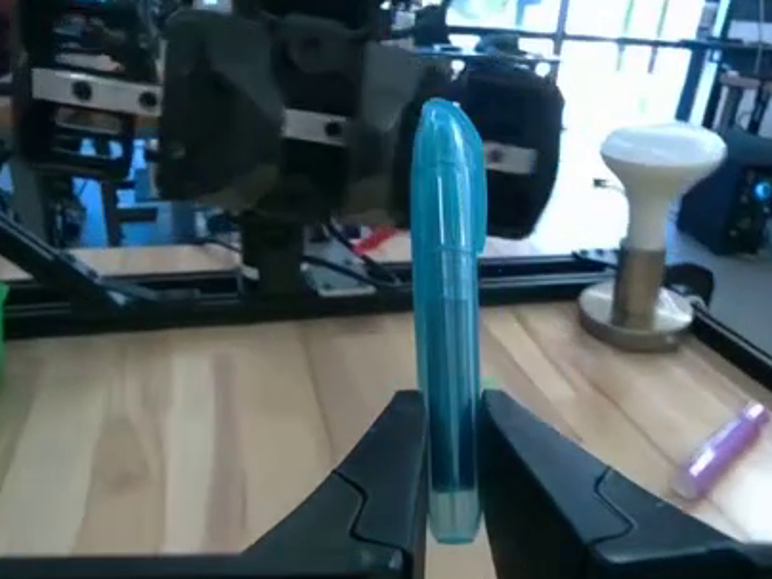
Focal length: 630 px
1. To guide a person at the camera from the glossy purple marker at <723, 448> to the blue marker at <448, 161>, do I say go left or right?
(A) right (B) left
B
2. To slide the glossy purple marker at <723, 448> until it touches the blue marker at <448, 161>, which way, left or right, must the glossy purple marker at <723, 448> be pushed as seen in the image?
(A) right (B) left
B
